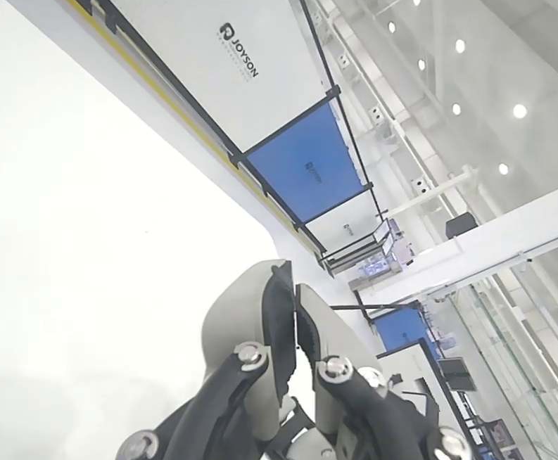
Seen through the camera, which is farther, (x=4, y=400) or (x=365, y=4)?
(x=365, y=4)

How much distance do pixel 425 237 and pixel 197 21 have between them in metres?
3.645

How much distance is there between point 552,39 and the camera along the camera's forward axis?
2897 millimetres

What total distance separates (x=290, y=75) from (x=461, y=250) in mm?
2140

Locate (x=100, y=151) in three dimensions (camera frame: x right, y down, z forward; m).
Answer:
(-0.204, -0.088, 0.393)

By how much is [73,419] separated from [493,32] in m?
4.509

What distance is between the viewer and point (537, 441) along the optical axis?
3.695m

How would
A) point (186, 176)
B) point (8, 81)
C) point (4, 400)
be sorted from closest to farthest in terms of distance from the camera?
point (4, 400) < point (8, 81) < point (186, 176)

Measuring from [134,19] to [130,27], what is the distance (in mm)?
46

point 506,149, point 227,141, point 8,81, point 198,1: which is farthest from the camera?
point 506,149

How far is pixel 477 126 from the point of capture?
4.110 m

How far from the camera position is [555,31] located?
2843mm

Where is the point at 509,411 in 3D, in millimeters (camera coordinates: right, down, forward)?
(3125, 2409, 3944)

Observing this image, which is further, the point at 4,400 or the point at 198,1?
the point at 198,1

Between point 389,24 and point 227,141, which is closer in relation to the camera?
point 227,141

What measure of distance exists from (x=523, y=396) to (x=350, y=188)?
12.106 ft

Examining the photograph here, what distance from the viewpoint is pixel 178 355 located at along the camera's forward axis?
1.090ft

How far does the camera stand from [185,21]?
1920 mm

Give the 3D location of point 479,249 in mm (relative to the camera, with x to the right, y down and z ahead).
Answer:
(1806, 170, 2890)

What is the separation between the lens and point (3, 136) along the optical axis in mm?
280

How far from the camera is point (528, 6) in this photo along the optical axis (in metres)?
3.057

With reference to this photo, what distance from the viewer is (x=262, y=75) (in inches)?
87.58

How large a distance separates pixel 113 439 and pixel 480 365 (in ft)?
17.261
